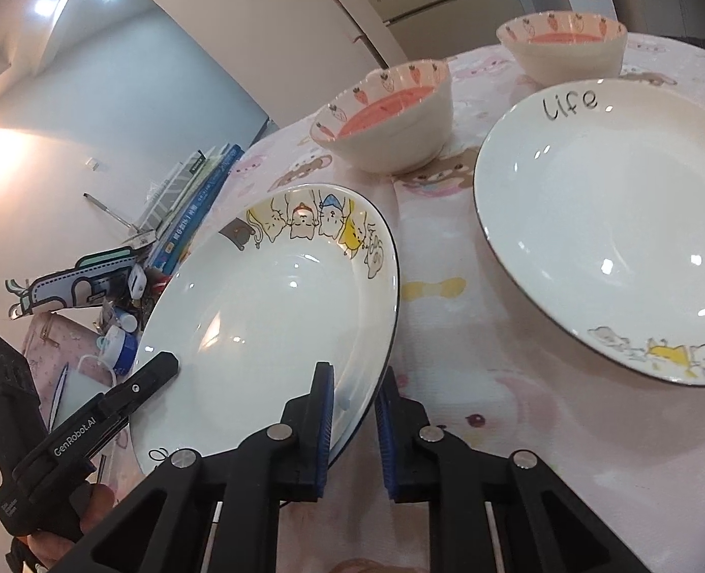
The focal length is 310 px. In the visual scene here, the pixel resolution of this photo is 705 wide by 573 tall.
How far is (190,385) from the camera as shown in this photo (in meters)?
0.189

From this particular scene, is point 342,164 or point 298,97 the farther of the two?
point 298,97

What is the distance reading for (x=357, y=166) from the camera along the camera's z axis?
0.224 meters

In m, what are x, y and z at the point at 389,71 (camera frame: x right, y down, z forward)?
(0.034, -0.195, 0.234)

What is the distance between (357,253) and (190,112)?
3265 mm

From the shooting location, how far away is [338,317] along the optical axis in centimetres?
16.0

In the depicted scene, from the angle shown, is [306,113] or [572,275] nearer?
[572,275]

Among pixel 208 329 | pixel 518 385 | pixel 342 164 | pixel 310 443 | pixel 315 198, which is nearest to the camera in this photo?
pixel 310 443

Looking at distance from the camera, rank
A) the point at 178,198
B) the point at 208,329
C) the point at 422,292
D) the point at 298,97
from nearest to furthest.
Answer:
the point at 422,292, the point at 208,329, the point at 178,198, the point at 298,97

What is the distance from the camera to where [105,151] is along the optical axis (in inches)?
65.76

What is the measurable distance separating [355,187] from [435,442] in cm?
21.7

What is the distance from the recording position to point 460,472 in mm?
61

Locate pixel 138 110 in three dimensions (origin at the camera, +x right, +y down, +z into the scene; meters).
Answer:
(-1.856, -1.553, 1.918)

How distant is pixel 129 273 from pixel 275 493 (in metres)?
0.525

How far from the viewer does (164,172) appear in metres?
2.168

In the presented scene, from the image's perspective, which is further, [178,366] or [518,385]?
[178,366]

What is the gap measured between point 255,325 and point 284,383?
0.052 meters

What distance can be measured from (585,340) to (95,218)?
8.049 feet

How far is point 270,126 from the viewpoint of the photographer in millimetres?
3431

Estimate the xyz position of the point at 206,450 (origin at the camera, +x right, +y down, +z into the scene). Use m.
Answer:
(-0.084, 0.095, 0.149)

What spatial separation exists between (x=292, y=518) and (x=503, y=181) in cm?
20.9

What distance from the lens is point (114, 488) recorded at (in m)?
0.238

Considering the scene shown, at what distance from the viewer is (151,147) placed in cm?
205.6
